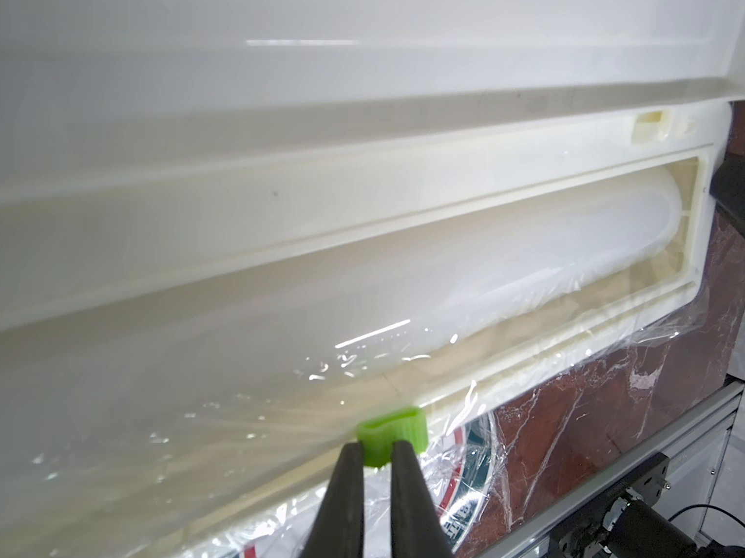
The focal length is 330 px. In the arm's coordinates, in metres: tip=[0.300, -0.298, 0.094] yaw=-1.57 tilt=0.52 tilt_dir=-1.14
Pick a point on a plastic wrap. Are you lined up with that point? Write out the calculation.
Plastic wrap: pixel (469, 404)
Going straight down, the gripper lands at: (377, 458)
Error right in the image ≈ 0.037 m
Error up in the image ≈ 0.002 m
Image right, in the arm's axes = (cos(yaw), sin(yaw)) = (cos(-1.57), sin(-1.57)) = (0.001, -1.000)
Image up, in the arm's axes = (-sin(yaw), cos(yaw)) = (1.000, 0.001)
Move = error right × image right + error up × image up = 0.037 × (0.001, -1.000) + 0.002 × (1.000, 0.001) = (0.002, -0.037) m
Goal = tip + move = (0.300, -0.298) + (0.002, -0.037) = (0.302, -0.335) m
Distance to move = √(0.002² + (-0.037)²) = 0.037 m
Lined up (within 0.02 m)? 0.037 ≥ 0.02, so no
